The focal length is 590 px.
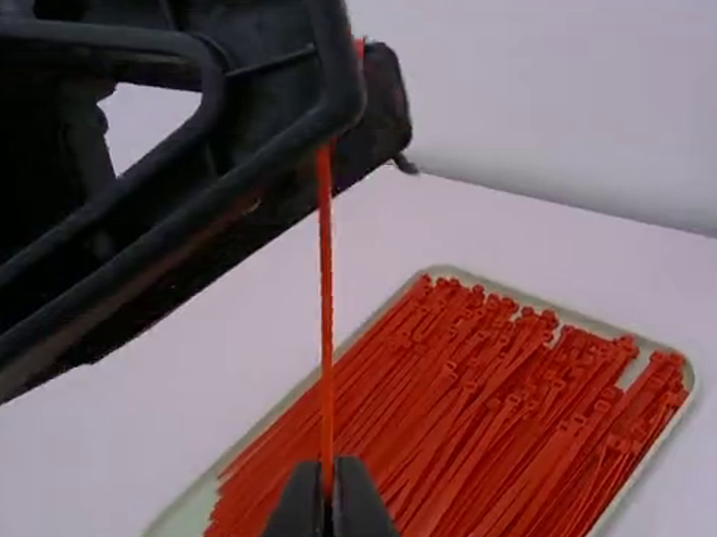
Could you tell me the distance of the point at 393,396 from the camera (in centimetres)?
47.5

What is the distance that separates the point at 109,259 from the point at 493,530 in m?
0.364

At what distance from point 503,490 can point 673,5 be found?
14.53 inches

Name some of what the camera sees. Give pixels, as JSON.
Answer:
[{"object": "slim red plastic cable tie", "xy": [326, 317]}]

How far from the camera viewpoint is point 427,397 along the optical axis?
1.516 feet

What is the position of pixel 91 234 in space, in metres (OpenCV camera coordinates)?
(-0.028, -0.004, 0.059)

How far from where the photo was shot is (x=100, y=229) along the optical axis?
0.196 ft

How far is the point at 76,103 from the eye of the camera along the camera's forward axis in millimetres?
101

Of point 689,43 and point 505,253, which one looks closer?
point 689,43

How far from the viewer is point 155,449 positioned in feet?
1.735

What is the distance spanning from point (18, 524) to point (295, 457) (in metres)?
0.281

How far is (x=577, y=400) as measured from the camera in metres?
0.413

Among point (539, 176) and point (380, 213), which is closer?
point (539, 176)

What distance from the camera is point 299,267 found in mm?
670

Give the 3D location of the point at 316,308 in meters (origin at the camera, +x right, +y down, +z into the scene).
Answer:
(-0.044, 0.042, 0.604)

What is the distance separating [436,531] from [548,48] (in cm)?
41.8

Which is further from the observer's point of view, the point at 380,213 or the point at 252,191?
the point at 380,213

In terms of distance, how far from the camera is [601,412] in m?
0.396
